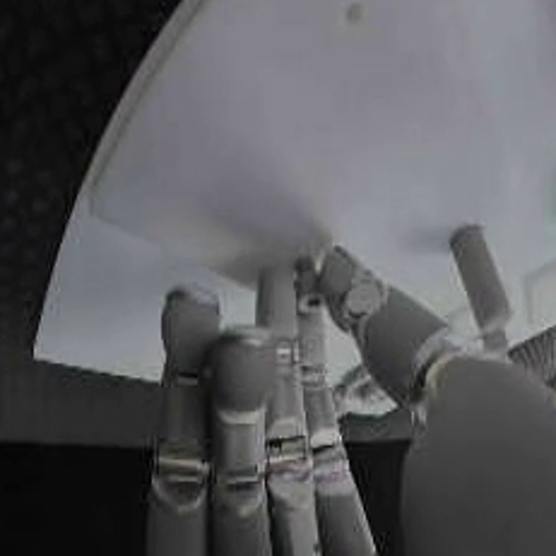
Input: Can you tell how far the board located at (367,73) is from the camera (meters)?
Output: 0.082
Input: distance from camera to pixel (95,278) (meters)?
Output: 0.135
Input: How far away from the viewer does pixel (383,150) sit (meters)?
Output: 0.102
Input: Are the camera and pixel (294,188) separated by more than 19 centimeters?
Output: no
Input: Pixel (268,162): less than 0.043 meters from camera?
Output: no
